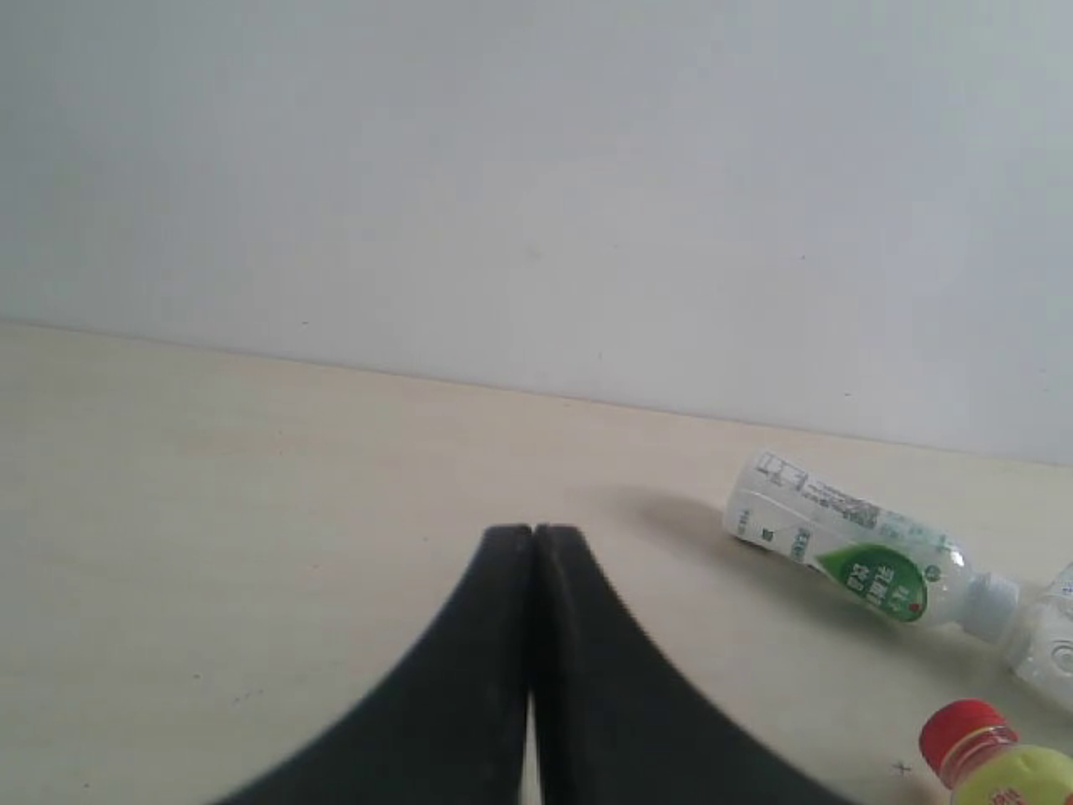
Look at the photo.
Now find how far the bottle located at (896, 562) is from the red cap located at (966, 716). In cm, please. 14.0 cm
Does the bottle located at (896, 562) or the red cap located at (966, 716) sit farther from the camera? The bottle
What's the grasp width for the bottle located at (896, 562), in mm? 58 mm
